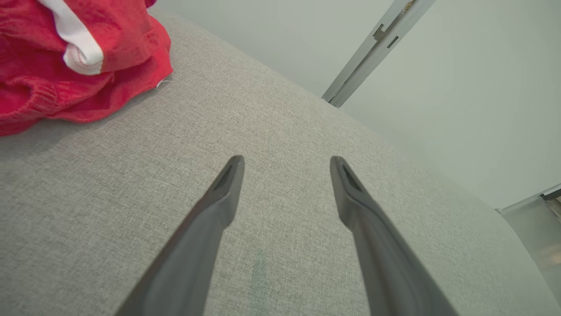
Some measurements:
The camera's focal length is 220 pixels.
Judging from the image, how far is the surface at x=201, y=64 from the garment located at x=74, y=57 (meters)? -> ~0.164 meters
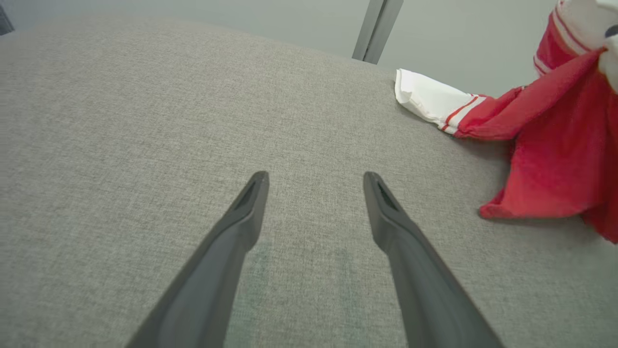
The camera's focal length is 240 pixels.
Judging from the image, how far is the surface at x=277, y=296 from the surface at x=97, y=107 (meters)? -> ~0.194 meters
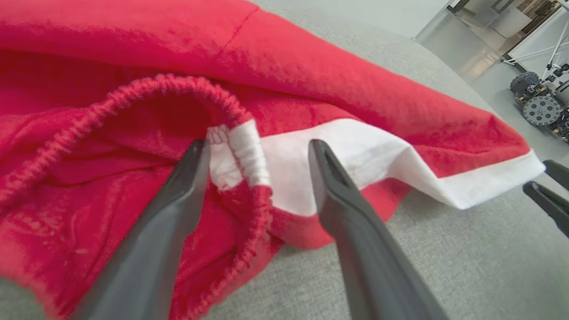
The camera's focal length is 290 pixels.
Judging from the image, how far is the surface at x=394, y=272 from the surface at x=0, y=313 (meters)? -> ~0.101 meters
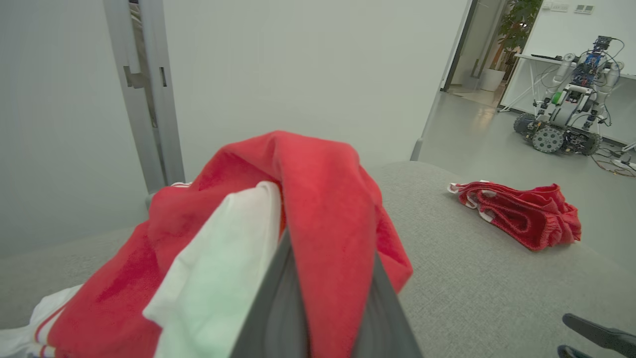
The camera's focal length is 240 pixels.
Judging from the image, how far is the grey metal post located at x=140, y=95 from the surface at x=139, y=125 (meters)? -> ~0.057 meters
